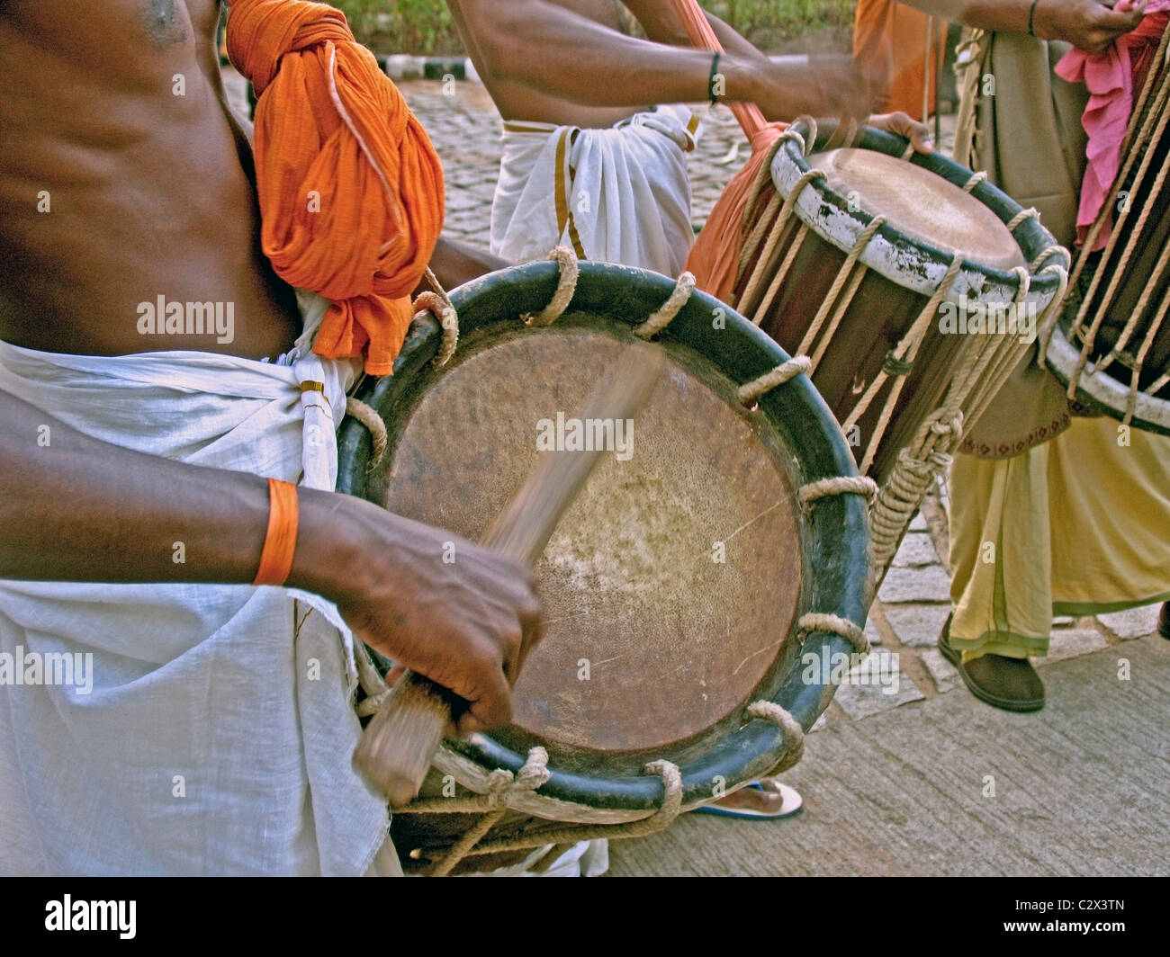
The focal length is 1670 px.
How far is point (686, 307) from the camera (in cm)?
143.6
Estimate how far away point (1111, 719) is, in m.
2.16
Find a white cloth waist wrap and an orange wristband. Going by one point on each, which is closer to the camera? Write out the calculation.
White cloth waist wrap: pixel (597, 190), depth ≈ 192.6 cm
Orange wristband: pixel (279, 535), depth ≈ 114.4 cm
Depths: 114.4 < 192.6
Closer to the camera: orange wristband
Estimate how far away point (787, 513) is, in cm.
142.1
